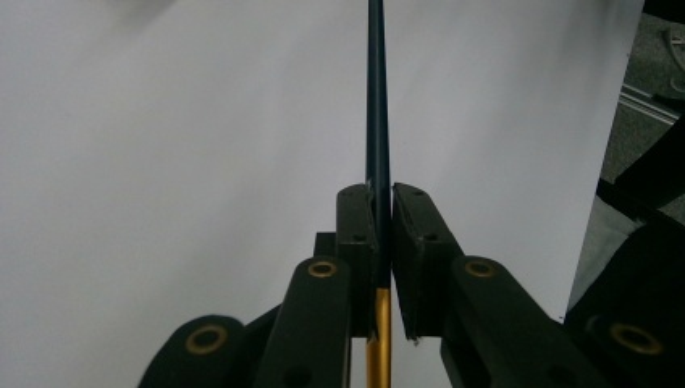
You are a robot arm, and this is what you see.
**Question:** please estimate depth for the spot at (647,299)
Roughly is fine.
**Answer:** 27 cm

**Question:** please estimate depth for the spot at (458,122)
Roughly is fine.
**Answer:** 21 cm

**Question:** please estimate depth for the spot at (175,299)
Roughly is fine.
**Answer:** 16 cm

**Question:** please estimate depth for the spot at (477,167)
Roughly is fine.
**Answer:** 20 cm

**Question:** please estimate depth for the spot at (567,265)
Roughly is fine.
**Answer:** 18 cm

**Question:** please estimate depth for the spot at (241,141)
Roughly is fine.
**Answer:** 19 cm

